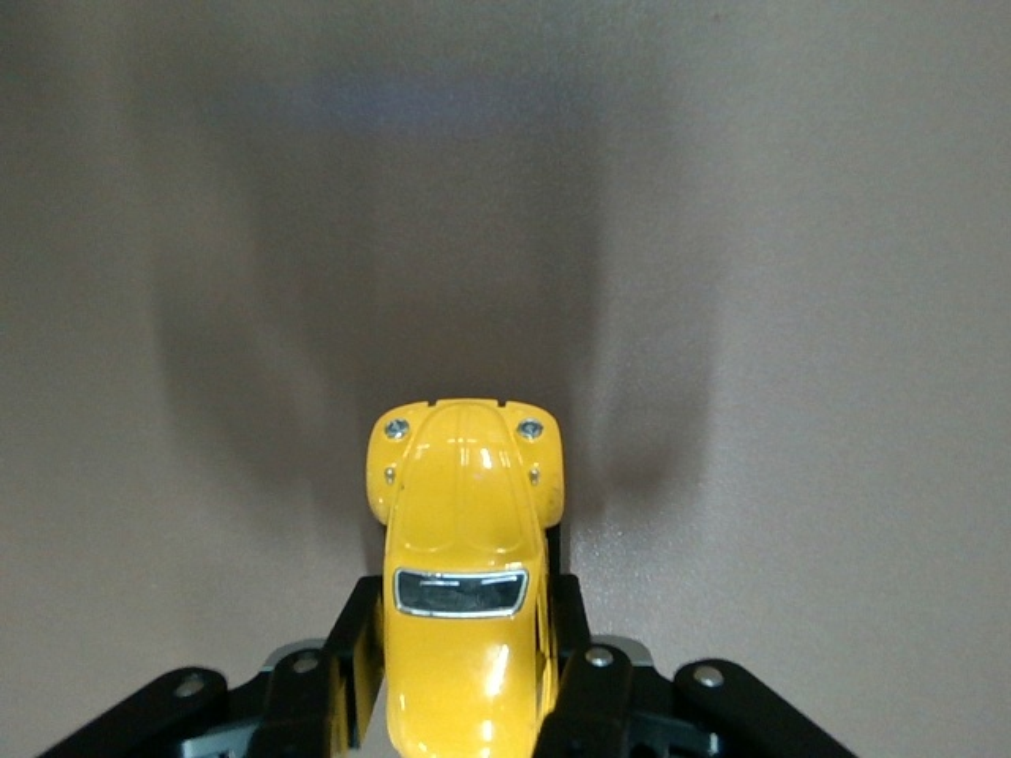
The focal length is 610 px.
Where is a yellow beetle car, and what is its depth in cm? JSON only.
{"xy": [462, 585], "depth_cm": 12.5}
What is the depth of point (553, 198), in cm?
14.4
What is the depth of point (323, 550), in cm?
16.7
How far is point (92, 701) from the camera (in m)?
0.181
